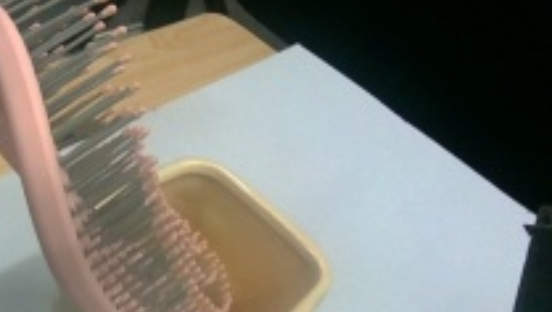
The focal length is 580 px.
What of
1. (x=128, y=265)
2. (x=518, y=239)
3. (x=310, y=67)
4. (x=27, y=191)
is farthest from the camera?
(x=310, y=67)

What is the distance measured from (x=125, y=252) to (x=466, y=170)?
0.443 metres

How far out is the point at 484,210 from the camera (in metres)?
0.490

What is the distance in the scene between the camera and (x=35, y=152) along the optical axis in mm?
95

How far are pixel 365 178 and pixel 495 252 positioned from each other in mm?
109

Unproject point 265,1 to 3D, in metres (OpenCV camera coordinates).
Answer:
(-0.031, -0.356, 1.376)

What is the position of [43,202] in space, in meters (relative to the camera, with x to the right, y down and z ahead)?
(-0.041, 0.008, 0.096)

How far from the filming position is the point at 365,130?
508 mm

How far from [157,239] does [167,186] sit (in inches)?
4.32

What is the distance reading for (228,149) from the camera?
425mm

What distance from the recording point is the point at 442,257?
429 mm

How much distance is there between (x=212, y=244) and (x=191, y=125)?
0.182m

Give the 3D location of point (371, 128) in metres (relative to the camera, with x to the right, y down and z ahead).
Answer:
(0.078, -0.023, 0.514)

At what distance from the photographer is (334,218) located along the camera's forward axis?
1.363 ft

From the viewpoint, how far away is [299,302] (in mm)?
208

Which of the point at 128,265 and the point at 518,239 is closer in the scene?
the point at 128,265

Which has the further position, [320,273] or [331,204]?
[331,204]

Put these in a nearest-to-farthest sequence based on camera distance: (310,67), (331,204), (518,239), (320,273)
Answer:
1. (320,273)
2. (331,204)
3. (518,239)
4. (310,67)

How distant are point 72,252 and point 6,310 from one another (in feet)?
0.666

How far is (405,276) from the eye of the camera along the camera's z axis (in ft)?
1.315

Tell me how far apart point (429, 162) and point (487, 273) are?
11.0 cm

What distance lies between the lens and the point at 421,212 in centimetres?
45.7

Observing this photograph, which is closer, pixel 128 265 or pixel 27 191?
pixel 27 191
